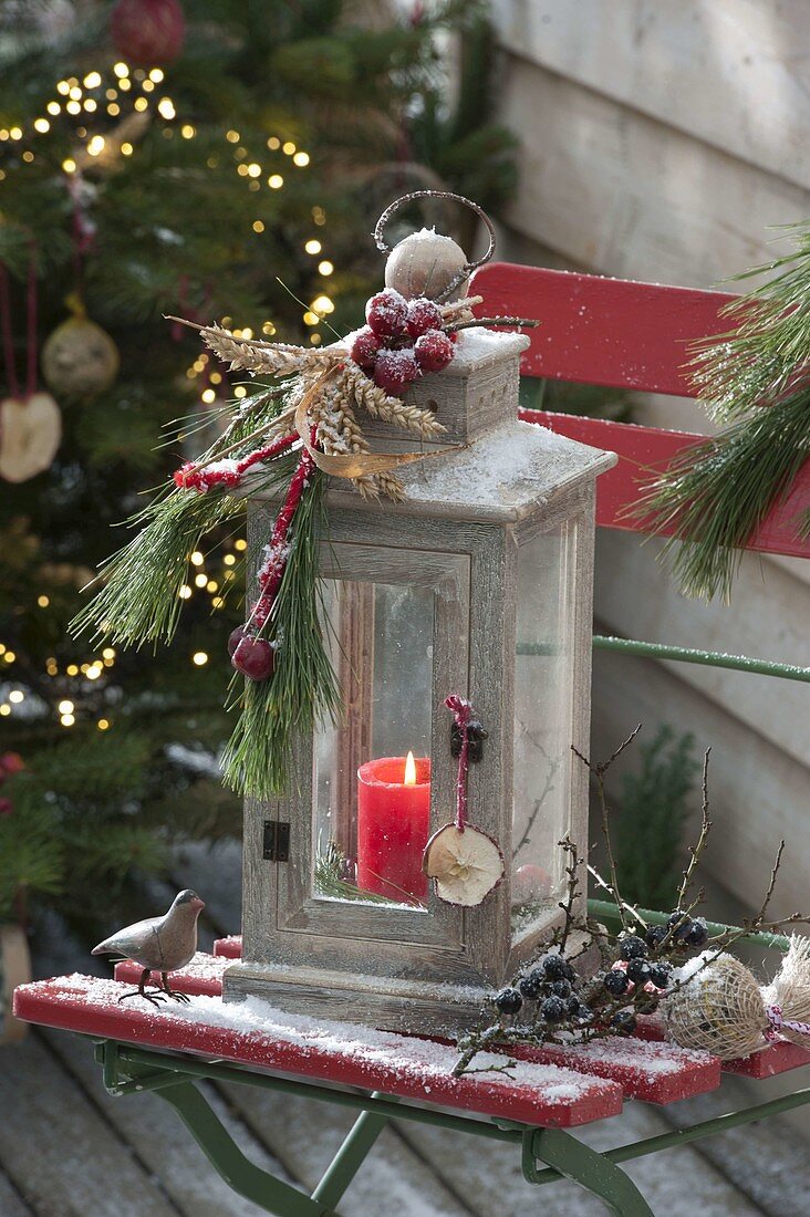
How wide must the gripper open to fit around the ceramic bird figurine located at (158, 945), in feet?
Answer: 0.3 feet.
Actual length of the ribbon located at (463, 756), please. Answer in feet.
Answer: 0.3 feet.
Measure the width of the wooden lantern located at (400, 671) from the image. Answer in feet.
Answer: 0.9 feet.
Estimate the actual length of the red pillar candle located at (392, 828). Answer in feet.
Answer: 0.3 feet.
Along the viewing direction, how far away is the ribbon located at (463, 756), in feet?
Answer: 5.9 feet.
